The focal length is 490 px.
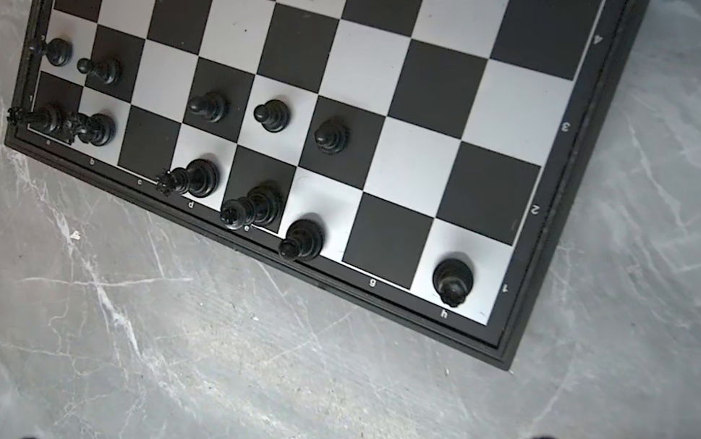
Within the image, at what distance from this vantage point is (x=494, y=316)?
9.33 inches

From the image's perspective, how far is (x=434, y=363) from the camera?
26.6cm

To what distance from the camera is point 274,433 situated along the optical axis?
28.9 cm

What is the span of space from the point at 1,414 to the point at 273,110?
0.303 meters

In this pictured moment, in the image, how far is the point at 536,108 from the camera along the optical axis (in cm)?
22.4

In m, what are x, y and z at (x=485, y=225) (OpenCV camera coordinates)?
(0.059, 0.002, 0.233)

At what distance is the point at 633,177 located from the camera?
239 mm

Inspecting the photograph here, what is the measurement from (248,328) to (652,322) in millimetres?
200

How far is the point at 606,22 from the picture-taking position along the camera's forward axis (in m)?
0.215

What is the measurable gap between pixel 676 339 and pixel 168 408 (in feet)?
0.898

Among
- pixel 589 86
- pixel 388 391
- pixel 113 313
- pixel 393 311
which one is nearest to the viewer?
pixel 589 86

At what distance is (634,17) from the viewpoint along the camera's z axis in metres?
0.212

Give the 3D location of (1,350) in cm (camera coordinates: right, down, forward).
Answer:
(-25.5, 8.9, 32.9)

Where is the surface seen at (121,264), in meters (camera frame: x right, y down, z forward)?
(-0.149, 0.027, 0.300)

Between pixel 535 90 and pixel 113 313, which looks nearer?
pixel 535 90

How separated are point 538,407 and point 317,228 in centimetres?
13.4

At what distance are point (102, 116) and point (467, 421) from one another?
0.253 m

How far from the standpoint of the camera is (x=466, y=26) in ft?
0.737

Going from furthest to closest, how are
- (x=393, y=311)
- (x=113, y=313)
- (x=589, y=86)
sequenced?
1. (x=113, y=313)
2. (x=393, y=311)
3. (x=589, y=86)

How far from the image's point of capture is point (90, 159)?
10.78 inches

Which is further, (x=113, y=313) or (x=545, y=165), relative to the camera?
(x=113, y=313)

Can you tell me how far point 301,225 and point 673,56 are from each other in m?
0.180

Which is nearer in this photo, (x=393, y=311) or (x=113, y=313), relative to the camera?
(x=393, y=311)
